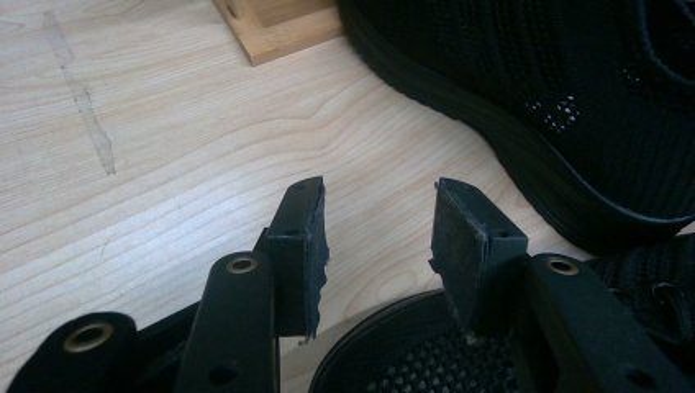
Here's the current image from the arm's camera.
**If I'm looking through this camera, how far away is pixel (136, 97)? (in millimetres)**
227 millimetres.

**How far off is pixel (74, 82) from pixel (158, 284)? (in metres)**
0.151 metres.

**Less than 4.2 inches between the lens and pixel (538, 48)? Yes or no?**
No.

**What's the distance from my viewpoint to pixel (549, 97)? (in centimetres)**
17.6 centimetres.

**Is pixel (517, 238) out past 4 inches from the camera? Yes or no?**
No.

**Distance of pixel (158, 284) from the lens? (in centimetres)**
17.9 centimetres.

